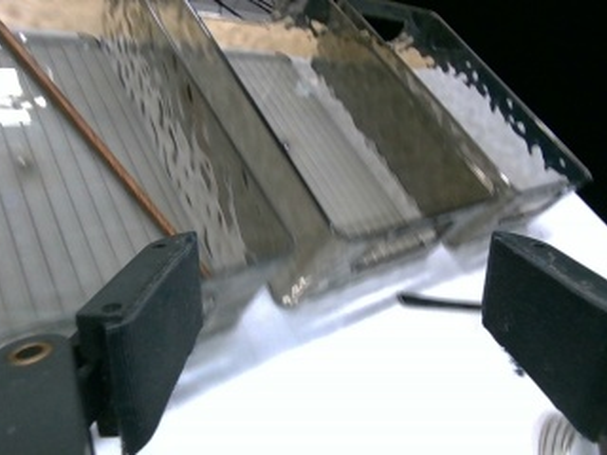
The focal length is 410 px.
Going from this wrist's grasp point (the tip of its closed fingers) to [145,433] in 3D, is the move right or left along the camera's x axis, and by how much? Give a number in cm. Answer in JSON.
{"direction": "left", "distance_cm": 4.0}

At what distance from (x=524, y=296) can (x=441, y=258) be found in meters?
0.260

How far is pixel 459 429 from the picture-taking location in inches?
9.64

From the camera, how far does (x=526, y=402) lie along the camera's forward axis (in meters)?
0.280

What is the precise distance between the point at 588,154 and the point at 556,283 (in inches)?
46.77

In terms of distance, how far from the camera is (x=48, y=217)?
214mm

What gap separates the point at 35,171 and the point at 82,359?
0.669ft

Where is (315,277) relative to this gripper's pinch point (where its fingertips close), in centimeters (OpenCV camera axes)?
(-0.5, 2.1, 11.1)

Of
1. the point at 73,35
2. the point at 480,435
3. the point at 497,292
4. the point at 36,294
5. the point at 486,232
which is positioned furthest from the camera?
the point at 486,232

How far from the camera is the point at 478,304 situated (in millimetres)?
319

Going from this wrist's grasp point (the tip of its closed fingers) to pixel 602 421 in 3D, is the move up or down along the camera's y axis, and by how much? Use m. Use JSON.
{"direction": "down", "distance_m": 0.026}

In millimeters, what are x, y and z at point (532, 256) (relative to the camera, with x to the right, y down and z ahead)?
(47, 6, 83)

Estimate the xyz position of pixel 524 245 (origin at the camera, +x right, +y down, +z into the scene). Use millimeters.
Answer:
(48, 4, 88)

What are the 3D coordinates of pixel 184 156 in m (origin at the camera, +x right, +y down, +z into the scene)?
(-0.068, -0.041, 0.238)

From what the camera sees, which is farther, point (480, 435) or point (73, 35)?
point (73, 35)

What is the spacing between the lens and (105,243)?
219 mm

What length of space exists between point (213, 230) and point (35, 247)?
0.284 feet

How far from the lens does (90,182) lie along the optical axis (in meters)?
0.238

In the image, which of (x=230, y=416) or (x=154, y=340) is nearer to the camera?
(x=154, y=340)

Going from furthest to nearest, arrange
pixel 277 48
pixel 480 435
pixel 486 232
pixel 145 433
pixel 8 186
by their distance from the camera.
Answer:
pixel 277 48 → pixel 486 232 → pixel 480 435 → pixel 8 186 → pixel 145 433

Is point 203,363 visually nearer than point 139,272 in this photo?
No

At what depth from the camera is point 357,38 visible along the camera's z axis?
371 mm

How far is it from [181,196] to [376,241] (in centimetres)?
12.3

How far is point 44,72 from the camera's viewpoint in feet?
0.890

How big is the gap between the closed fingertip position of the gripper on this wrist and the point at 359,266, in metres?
0.136

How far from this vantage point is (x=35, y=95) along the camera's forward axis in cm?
26.1

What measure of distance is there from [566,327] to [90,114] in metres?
0.287
